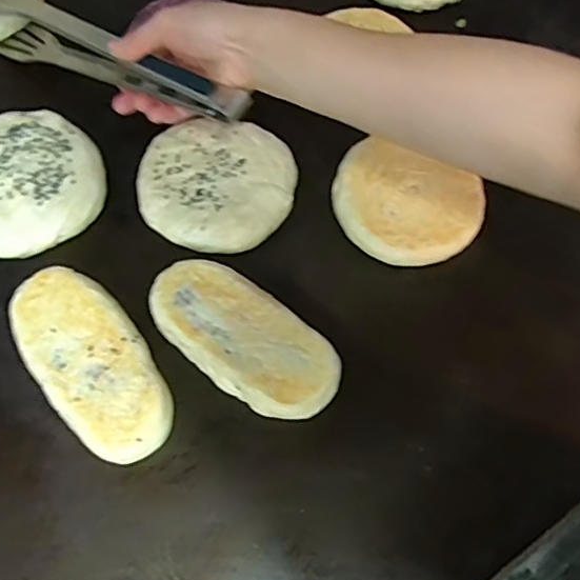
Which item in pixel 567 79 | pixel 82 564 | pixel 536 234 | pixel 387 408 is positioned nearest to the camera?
pixel 567 79

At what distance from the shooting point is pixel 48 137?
48.0 centimetres

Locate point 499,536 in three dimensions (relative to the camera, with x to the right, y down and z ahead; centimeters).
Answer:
(13.9, 16.4, 41.2)

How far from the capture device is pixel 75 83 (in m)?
0.512

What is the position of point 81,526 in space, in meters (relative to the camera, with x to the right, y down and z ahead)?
(-0.134, 0.152, 0.396)

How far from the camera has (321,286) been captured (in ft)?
1.504

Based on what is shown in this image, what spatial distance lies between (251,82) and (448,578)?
0.358 metres

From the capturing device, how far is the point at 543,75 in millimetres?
324

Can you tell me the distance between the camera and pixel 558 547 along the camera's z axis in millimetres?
404

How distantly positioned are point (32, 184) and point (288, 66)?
216mm

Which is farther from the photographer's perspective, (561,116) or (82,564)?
(82,564)

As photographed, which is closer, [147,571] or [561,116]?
[561,116]

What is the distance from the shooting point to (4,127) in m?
0.483

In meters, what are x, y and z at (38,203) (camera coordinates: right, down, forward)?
(-0.190, -0.065, 0.457)

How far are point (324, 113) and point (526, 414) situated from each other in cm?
26.1

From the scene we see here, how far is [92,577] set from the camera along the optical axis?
38.6cm

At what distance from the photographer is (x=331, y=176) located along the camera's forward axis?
492mm

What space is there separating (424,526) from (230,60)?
345mm

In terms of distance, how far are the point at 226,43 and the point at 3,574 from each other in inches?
14.62

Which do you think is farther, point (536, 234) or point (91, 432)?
point (536, 234)

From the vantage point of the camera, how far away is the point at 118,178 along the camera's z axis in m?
0.490

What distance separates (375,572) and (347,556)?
20mm

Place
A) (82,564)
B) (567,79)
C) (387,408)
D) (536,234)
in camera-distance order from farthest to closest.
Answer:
(536,234) → (387,408) → (82,564) → (567,79)
